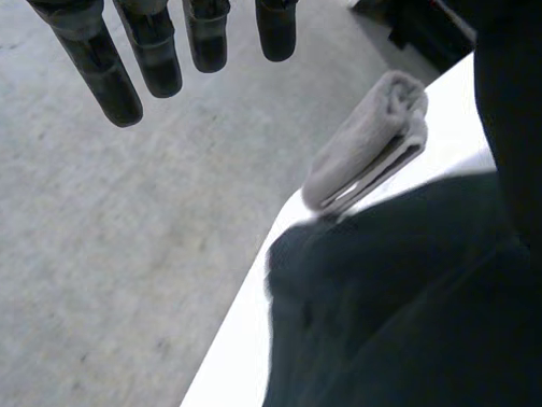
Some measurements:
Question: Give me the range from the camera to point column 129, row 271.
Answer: Somewhere near 28.5 inches.

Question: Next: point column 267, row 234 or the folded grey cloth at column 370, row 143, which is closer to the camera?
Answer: Should be the folded grey cloth at column 370, row 143.

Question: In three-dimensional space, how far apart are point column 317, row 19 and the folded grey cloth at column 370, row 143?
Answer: That's roughly 40.3 inches.

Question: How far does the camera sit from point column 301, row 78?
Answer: Somewhere near 49.1 inches.

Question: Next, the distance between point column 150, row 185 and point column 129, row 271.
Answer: Just about 7.0 inches.

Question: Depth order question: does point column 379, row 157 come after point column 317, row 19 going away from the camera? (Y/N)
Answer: N

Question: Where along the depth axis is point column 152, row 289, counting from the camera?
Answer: Roughly 28.8 inches.

